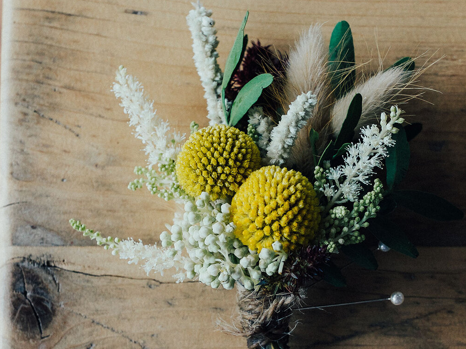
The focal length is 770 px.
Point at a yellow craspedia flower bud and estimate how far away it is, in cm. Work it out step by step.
Position in the image: (276, 210)
Opposite edges: (231, 216), (317, 203)
Size in the image = √((317 - 231)² + (216 - 203)²) = 87 px
Actual size ≈ 2.5 cm
Depth = focal length · actual size / size in the image = 770 · 2.5 / 87 = 22.1 cm
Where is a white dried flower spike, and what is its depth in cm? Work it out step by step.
Position in the image: (208, 61)
Opposite edges: (197, 2), (218, 123)
Size in the image = √((218 - 197)² + (123 - 2)²) = 123 px
Actual size ≈ 4.0 cm
Depth = focal length · actual size / size in the image = 770 · 4.0 / 123 = 25.0 cm
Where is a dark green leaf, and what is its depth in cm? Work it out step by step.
Position in the image: (235, 54)
Opposite edges: (228, 123), (248, 10)
Size in the image = √((248 - 228)² + (123 - 10)²) = 115 px
Actual size ≈ 3.6 cm
Depth = focal length · actual size / size in the image = 770 · 3.6 / 115 = 24.1 cm
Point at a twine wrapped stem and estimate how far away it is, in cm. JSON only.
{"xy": [270, 344], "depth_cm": 25.8}
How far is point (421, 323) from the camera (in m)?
0.273
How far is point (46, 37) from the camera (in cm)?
27.7
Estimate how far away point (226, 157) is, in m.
0.229
